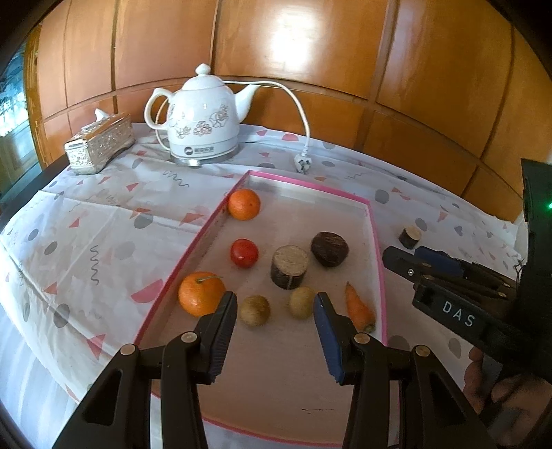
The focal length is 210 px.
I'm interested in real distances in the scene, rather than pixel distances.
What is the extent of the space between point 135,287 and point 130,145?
454mm

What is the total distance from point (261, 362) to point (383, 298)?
0.402 ft

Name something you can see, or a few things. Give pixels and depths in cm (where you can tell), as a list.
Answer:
- white floral kettle (203, 121): 31.0 cm
- dark round fruit (328, 248): 21.8 cm
- carrot (359, 308): 17.7 cm
- patterned tablecloth (86, 234)
- red tomato (244, 252): 20.2 cm
- silver tissue box (99, 144)

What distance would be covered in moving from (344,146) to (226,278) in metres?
0.433

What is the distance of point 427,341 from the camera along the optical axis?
17.2cm

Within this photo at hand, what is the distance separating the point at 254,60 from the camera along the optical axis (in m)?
0.352

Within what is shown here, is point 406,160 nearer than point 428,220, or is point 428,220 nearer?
point 428,220

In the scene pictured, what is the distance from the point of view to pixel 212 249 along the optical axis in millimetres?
225

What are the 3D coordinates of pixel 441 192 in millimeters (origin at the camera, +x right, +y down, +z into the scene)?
(465, -131, 441)

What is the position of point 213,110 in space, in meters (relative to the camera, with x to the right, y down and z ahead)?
(-0.105, -0.223, 0.307)

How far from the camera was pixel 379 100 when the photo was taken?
0.365 metres

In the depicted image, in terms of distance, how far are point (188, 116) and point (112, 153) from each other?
0.252 m

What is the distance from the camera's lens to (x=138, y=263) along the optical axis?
203 millimetres

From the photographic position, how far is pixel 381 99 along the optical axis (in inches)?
14.20

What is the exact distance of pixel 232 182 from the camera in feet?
1.049

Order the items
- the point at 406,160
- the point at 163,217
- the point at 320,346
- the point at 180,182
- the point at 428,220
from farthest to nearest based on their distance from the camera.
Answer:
the point at 406,160
the point at 428,220
the point at 180,182
the point at 163,217
the point at 320,346

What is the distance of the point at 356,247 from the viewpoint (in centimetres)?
25.4

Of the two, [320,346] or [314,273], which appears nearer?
[320,346]
